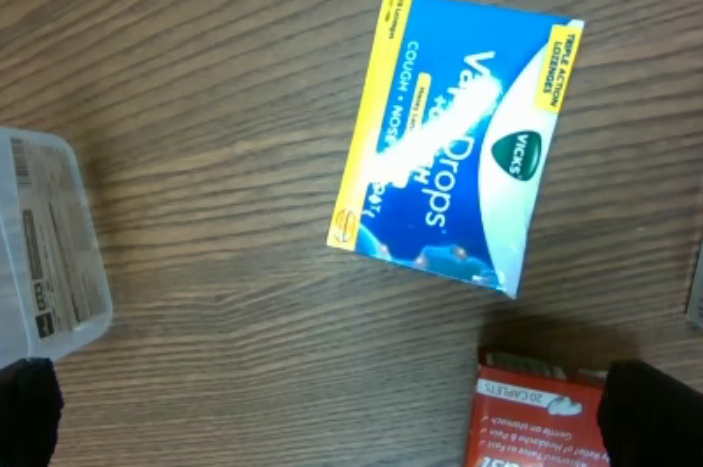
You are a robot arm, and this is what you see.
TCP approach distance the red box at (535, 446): 3in
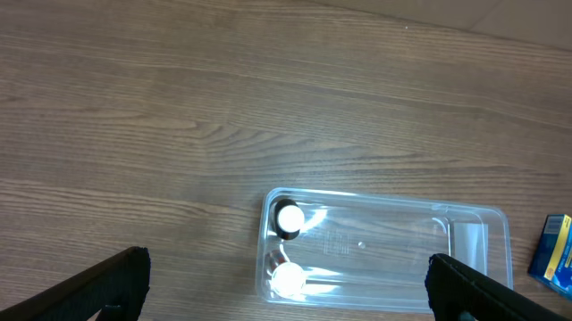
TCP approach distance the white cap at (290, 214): 8in
